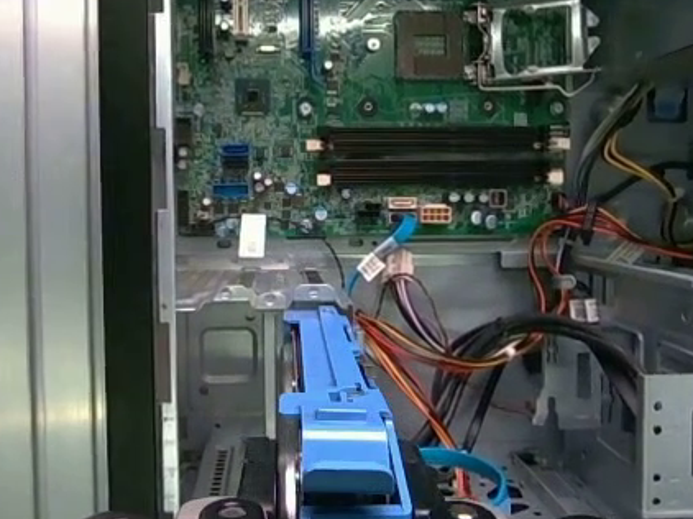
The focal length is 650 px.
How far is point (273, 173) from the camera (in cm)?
40.5
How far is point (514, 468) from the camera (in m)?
0.414
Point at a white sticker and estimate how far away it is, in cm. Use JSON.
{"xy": [252, 224], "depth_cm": 35.0}
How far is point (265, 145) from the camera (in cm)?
40.5
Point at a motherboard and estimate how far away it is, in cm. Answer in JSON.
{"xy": [337, 117], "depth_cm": 40.6}
